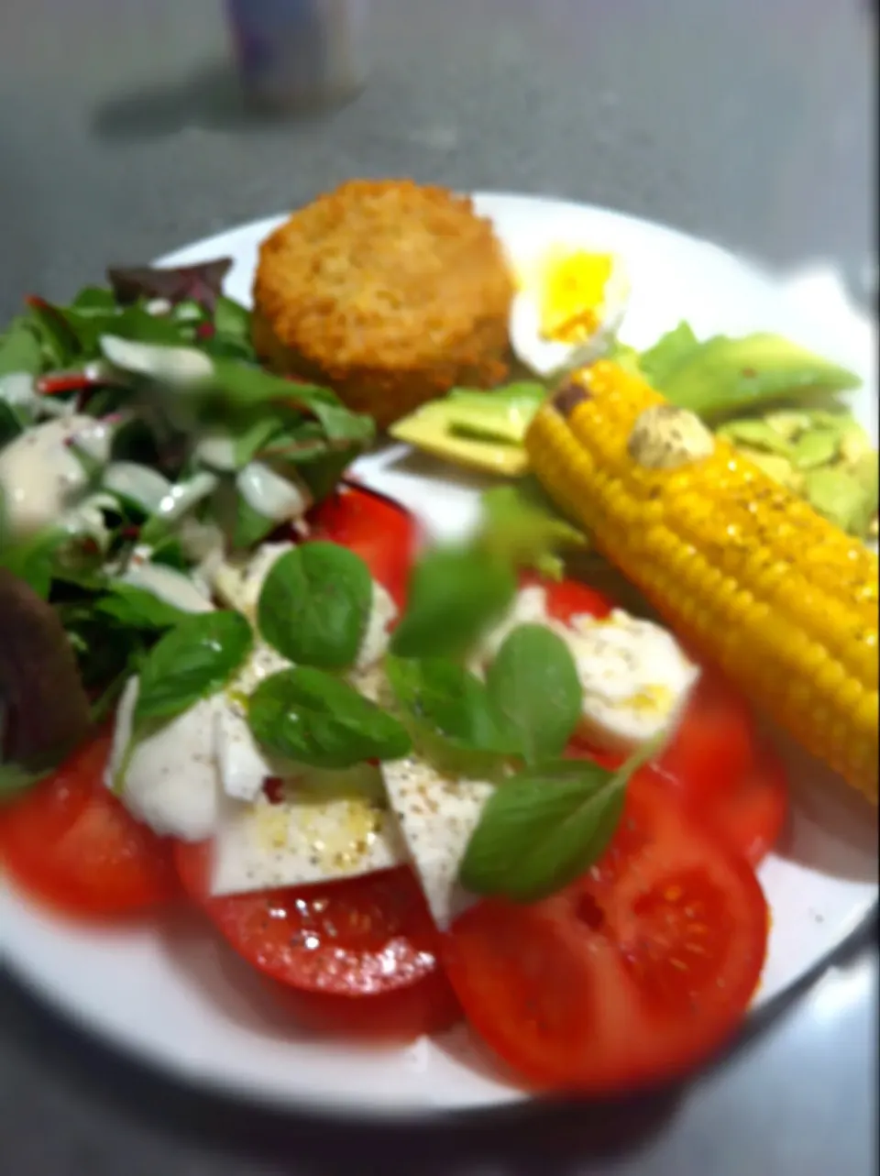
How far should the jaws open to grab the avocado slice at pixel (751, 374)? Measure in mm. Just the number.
20

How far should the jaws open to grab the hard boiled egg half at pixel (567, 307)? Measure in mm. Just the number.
42

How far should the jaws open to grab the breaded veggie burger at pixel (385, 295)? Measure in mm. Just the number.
73

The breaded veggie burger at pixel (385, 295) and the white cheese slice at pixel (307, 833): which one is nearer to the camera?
white cheese slice

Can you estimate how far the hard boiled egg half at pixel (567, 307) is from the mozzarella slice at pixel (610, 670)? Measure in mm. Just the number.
137

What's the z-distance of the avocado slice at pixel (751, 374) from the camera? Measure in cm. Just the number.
44.3

